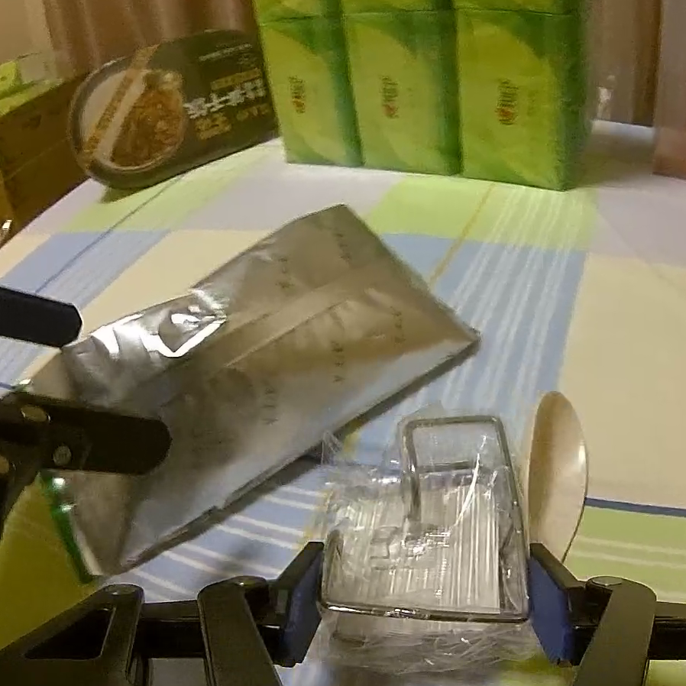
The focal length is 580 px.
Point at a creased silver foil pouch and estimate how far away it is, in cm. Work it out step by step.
Position in the image: (313, 326)
Edges: (187, 291), (286, 464)
Span in the image = √((286 − 187)² + (464 − 291)²) = 199 px
Real span ≈ 7.3 cm
Distance from the camera = focal length × real span / span in the image = 580 × 7.3 / 199 = 21.3 cm
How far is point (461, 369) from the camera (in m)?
0.25
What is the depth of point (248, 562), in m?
0.19
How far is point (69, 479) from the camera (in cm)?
18.1
